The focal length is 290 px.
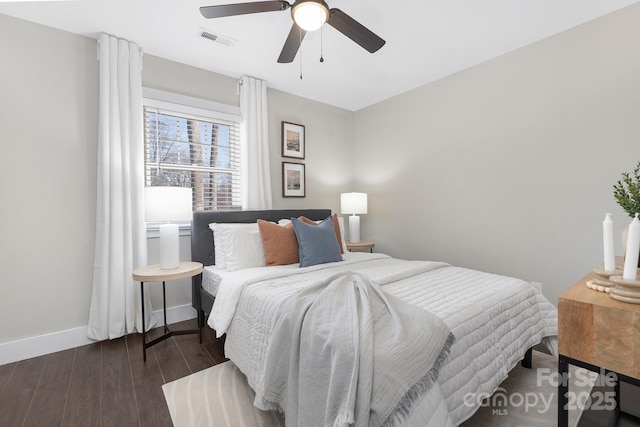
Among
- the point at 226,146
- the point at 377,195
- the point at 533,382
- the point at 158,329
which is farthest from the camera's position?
the point at 377,195

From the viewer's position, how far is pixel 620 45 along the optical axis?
7.45ft

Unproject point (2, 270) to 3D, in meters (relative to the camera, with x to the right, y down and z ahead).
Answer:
(-2.44, 0.44, 2.21)

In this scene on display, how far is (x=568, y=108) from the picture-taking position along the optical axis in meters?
2.52

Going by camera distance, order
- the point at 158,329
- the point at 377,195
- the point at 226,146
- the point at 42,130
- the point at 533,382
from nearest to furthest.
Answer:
the point at 533,382
the point at 42,130
the point at 158,329
the point at 226,146
the point at 377,195

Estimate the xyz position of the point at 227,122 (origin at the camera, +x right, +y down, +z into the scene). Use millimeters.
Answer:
(-1067, -1050, 3320)

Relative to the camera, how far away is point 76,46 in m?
2.48

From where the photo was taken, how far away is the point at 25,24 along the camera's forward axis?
7.51 feet

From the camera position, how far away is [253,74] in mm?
3273

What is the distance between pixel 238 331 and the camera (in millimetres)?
1896

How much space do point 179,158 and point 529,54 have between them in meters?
3.61

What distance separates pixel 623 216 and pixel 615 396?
1.37 m

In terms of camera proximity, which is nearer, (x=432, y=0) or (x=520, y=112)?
(x=432, y=0)

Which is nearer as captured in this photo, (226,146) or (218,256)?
(218,256)

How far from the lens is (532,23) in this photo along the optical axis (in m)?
2.41

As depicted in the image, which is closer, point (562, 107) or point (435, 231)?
point (562, 107)

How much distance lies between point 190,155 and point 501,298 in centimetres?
306

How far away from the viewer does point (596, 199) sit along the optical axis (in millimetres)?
2385

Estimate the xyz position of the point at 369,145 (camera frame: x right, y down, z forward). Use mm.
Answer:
(740, -1016, 4301)

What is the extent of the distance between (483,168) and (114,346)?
3.89 meters

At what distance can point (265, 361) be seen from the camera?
4.94 feet

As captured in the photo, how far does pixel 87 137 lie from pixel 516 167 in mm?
3995

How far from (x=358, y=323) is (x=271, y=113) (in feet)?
10.1
